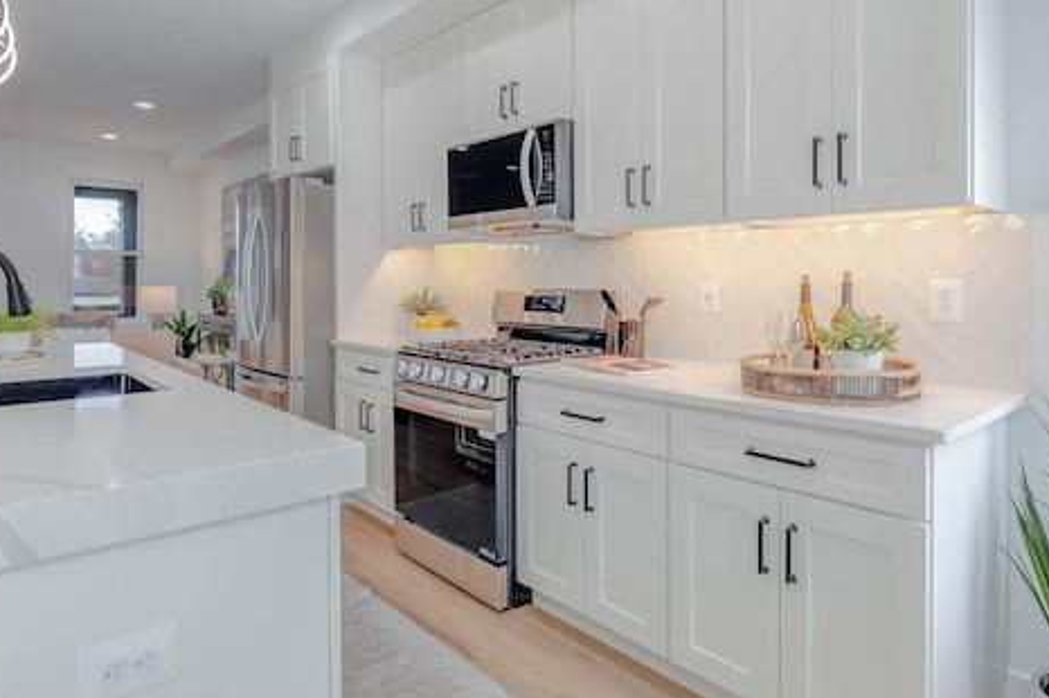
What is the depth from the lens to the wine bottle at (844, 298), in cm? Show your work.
Edge pixels: (850, 270), (837, 326)
Actual size across the view ≈ 17.2 cm
Size in the image = √((850 − 837)² + (326 − 270)²) = 57 px
Focal length ≈ 690 px
Distance = focal length × actual size / size in the image = 690 × 17.2 / 57 = 208.2 cm
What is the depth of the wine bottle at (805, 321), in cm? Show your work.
Edge pixels: (809, 275), (804, 366)
Actual size across the view ≈ 26.2 cm
Size in the image = √((809 − 804)² + (366 − 275)²) = 91 px
Distance = focal length × actual size / size in the image = 690 × 26.2 / 91 = 198.7 cm
